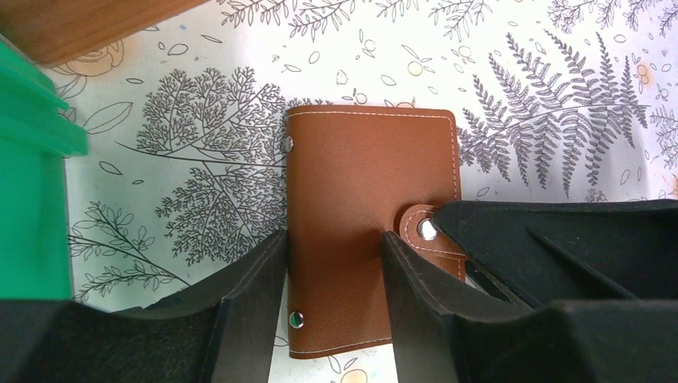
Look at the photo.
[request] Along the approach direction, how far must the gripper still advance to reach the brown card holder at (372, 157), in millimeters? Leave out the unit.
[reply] 31
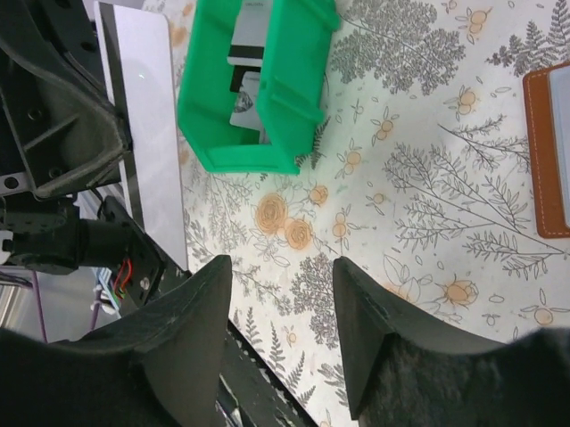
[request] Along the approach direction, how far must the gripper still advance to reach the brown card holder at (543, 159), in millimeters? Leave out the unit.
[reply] 87
